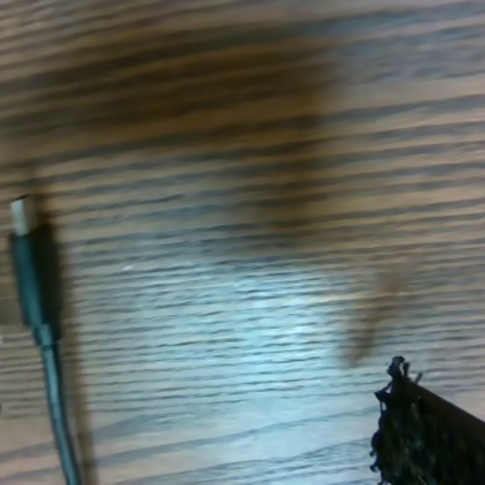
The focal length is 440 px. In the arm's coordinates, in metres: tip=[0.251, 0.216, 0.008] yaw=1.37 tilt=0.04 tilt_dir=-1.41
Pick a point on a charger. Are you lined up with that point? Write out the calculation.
Charger: pixel (33, 288)
Going straight down, the gripper lands at: (190, 346)
Error right in the image: about -0.033 m
Error up in the image: about 0.023 m
Image right, in the arm's axes = (cos(yaw), sin(yaw)) = (cos(1.37), sin(1.37)) = (0.199, 0.980)
Image up, in the arm's axes = (-sin(yaw), cos(yaw)) = (-0.980, 0.199)
Move = error right * image right + error up * image up = -0.033 * (0.199, 0.980) + 0.023 * (-0.980, 0.199) = (-0.029, -0.028) m
Goal = tip + move = (0.251, 0.216) + (-0.029, -0.028) = (0.222, 0.188) m
Length of the move = sqrt((-0.029)^2 + (-0.028)^2) = 0.040 m
Lined up (within 0.02 m)? 0.040 >= 0.02, so no
